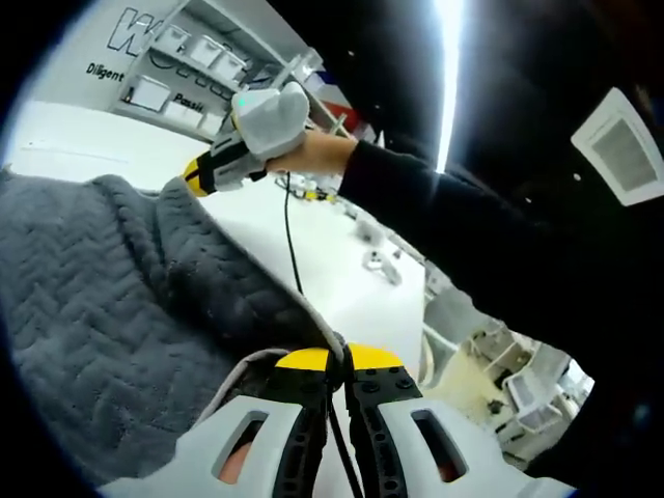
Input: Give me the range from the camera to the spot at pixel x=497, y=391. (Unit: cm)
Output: Approx. 226.8 centimetres
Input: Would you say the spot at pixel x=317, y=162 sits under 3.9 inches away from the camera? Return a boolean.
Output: False
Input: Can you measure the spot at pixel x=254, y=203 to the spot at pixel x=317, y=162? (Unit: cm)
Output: Approx. 30.2 centimetres
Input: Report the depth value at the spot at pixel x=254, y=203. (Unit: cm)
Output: Approx. 49.3 centimetres
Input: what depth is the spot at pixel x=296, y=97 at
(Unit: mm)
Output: Approx. 159 millimetres
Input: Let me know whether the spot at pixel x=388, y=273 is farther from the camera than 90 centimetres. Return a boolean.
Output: False
